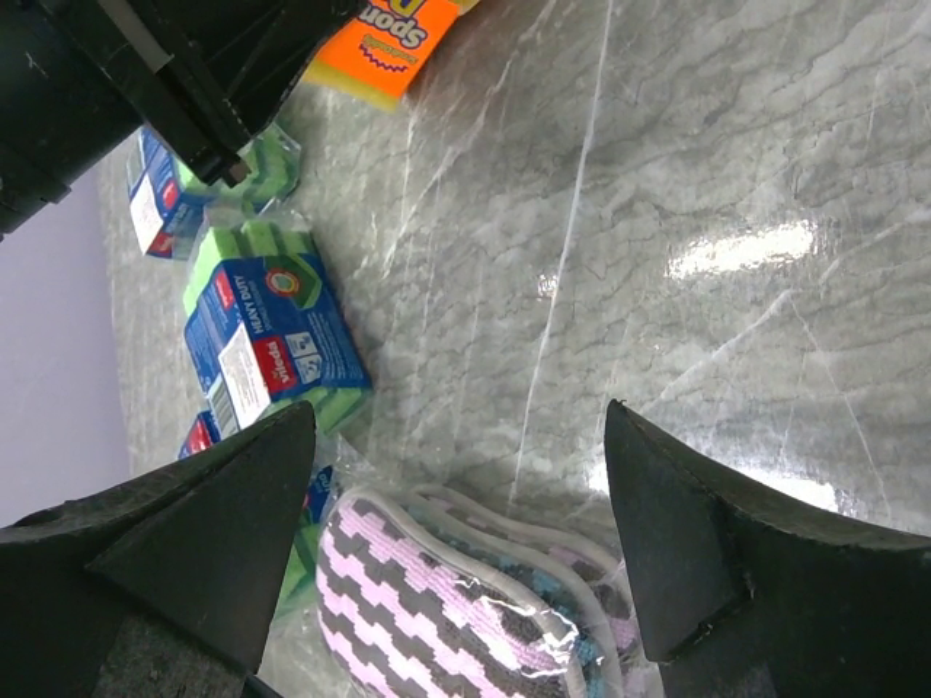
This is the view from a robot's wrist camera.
Prompt: How far do the fingertips need to slide left or right to match up with the orange pack at <373, 58>?
Response: 4.0 centimetres left.

Prompt: How much more forward travel do the fingers need to be level with the orange pack at <373, 58>?
Response: 16.5 centimetres.

